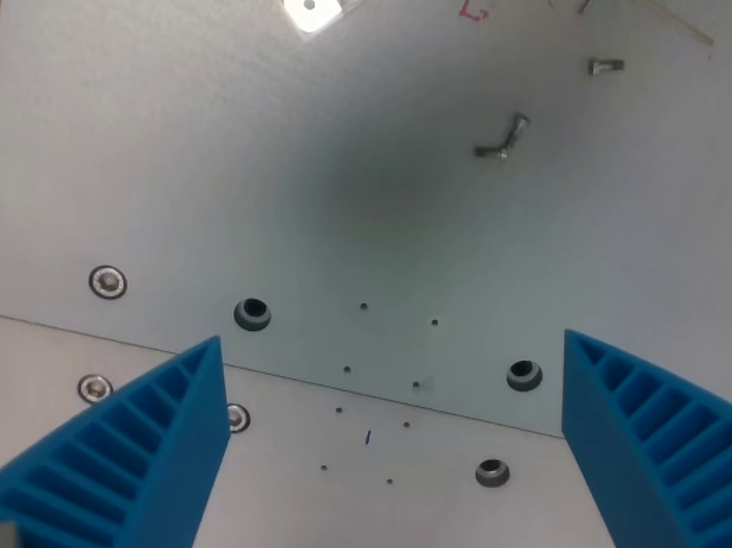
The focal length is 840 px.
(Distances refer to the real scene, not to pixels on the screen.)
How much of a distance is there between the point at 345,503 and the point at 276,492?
0.030 m

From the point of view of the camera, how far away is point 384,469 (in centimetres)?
36.3

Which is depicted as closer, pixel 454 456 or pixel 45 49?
pixel 45 49

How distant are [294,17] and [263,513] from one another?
0.692ft

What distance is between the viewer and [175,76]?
0.297m

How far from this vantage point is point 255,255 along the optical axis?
324 mm

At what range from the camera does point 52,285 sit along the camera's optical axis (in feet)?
1.076

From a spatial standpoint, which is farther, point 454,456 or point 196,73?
point 454,456

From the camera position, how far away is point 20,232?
31.9 centimetres

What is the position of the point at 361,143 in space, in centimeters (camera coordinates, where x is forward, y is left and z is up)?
(30.6, 0.1, 4.7)

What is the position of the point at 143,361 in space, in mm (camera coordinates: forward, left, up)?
(341, 89, -35)

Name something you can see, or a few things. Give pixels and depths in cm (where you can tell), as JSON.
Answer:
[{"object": "thin wire", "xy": [655, 7]}, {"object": "small screw", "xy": [606, 66], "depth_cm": 29.5}, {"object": "grey metal plate", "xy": [382, 189], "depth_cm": 31.3}]

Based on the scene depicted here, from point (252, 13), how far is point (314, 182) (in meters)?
0.062

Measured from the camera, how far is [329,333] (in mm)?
337

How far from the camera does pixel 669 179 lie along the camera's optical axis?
311mm

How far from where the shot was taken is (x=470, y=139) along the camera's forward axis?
305mm

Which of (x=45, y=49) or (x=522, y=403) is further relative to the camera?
(x=522, y=403)

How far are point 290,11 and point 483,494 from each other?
0.215 meters
